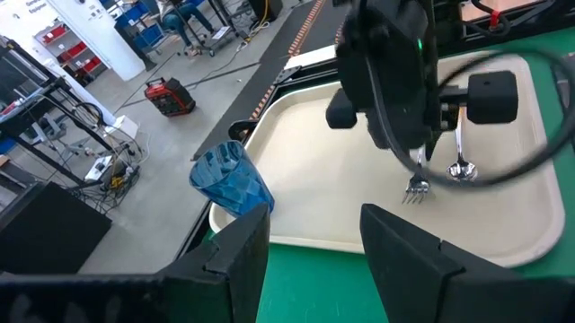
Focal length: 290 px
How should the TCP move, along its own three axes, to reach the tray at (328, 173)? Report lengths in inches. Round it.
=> right: 2, down: 4, forward: 13
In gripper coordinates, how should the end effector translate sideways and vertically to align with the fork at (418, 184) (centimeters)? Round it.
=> right: 15, down: 9
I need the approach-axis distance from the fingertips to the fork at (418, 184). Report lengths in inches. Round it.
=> 9
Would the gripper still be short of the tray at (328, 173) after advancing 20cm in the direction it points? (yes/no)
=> Yes.
